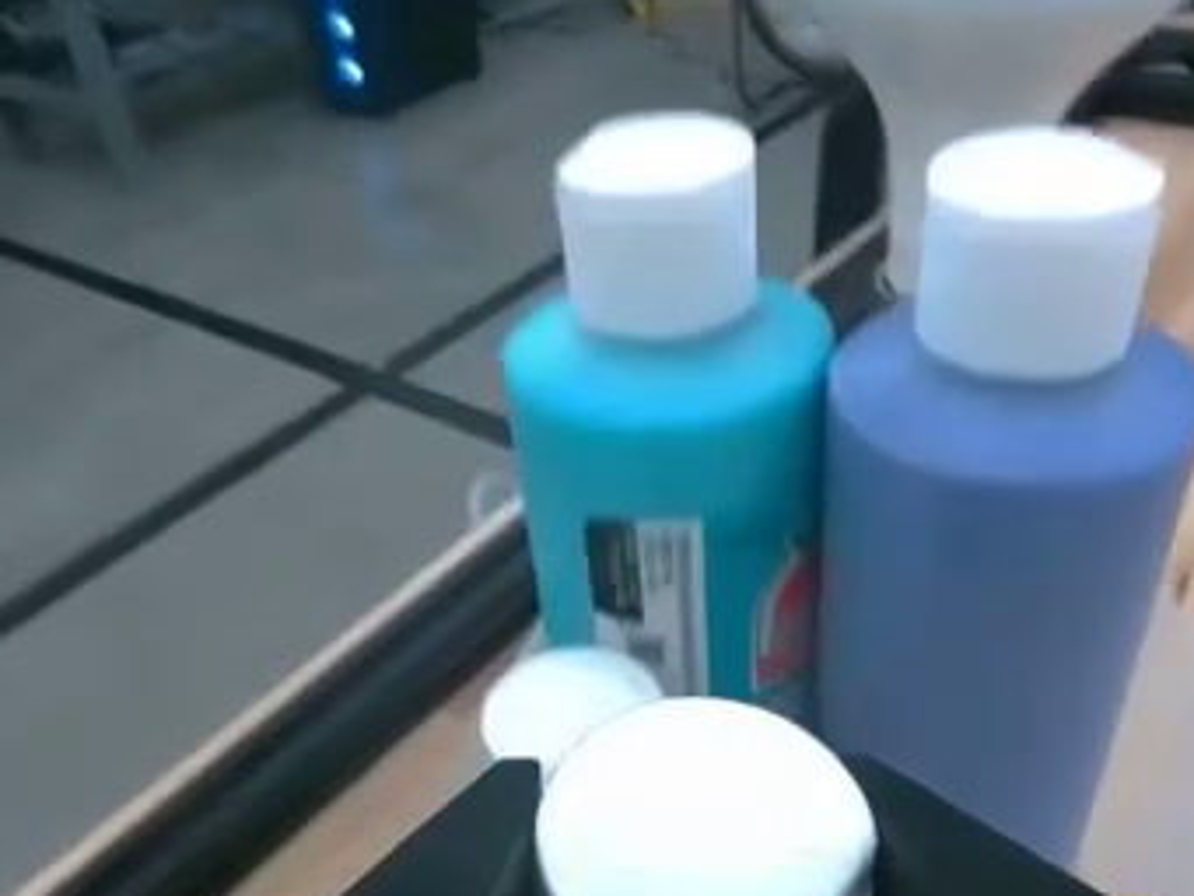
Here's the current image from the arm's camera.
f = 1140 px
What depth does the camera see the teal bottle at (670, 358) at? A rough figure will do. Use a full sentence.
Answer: The teal bottle at (670, 358) appears at a camera distance of 16cm.
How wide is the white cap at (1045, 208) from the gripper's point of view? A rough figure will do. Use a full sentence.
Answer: Side to side, the width of the white cap at (1045, 208) is about 3cm.
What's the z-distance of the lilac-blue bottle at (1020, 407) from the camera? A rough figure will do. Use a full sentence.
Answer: In camera coordinates, the lilac-blue bottle at (1020, 407) has a depth of 14cm.
